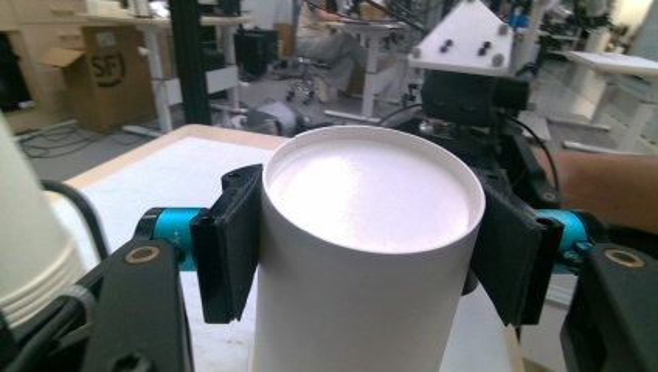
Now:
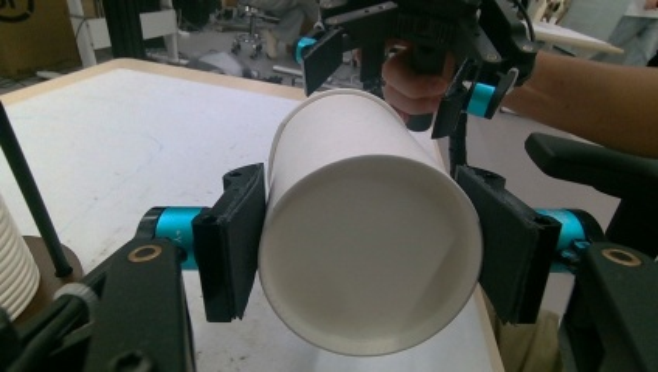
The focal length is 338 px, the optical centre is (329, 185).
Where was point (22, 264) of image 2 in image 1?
hidden
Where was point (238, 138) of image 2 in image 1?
hidden
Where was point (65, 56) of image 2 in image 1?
[145, 112]
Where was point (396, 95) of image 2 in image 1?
hidden
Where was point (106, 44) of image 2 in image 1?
[178, 100]
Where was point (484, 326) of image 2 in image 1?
out of view
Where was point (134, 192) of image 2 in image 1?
hidden
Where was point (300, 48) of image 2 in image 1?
hidden
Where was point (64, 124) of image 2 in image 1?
[140, 196]
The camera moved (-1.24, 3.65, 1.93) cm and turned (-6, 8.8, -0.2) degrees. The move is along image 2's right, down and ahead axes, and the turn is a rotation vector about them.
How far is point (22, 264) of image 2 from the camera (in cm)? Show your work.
In image 1: hidden, so can't triangulate
Estimated depth ≈ 17.7 cm
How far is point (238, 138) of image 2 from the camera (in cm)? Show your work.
In image 1: hidden, so can't triangulate
Estimated depth ≈ 39.1 cm
